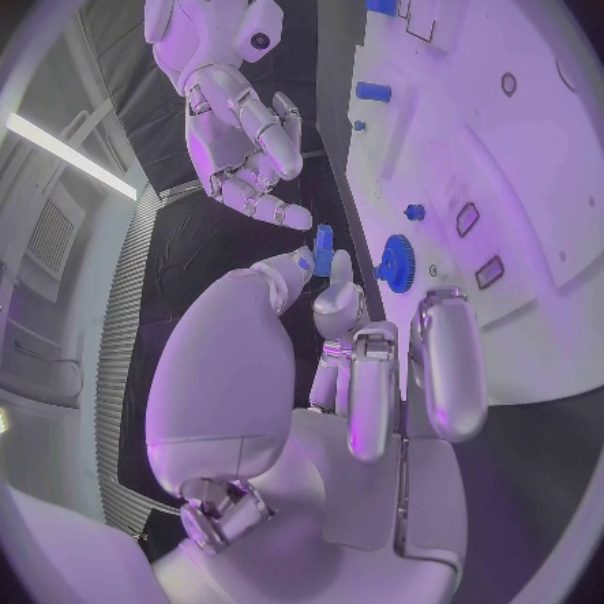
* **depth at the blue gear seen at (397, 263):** 199 mm.
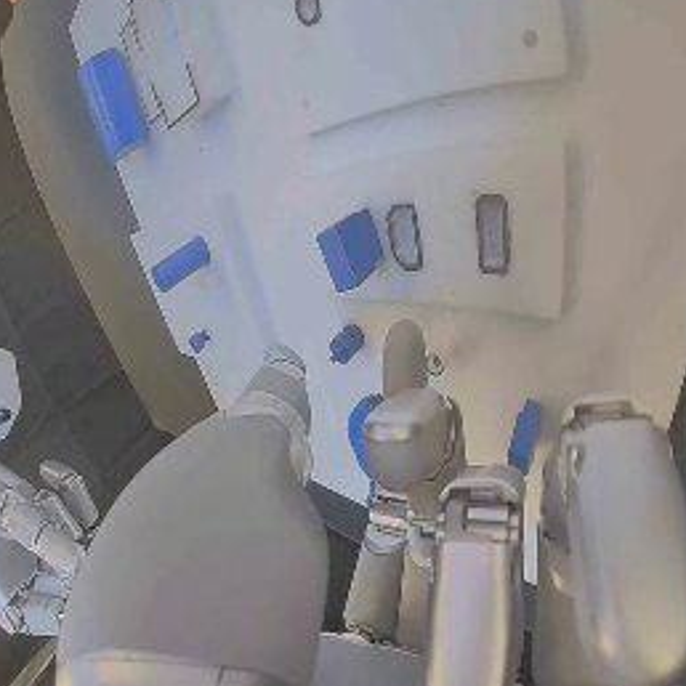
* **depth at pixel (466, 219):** 129 mm.
